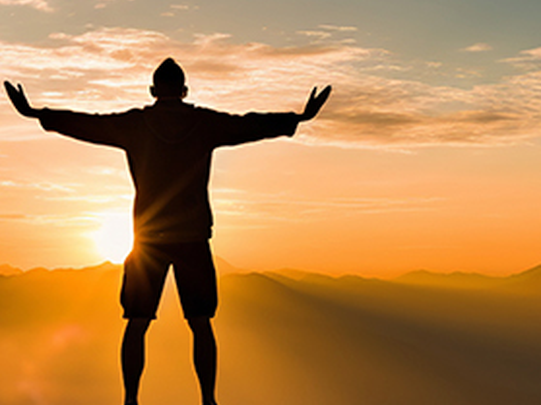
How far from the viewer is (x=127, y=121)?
10.9 m

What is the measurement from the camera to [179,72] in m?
10.8

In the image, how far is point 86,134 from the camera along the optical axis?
10783mm

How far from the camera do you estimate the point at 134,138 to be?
1086cm

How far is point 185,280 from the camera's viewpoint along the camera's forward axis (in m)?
10.5

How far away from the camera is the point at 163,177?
1061cm

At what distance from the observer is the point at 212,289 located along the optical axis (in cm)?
1054

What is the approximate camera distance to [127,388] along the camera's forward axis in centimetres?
1131
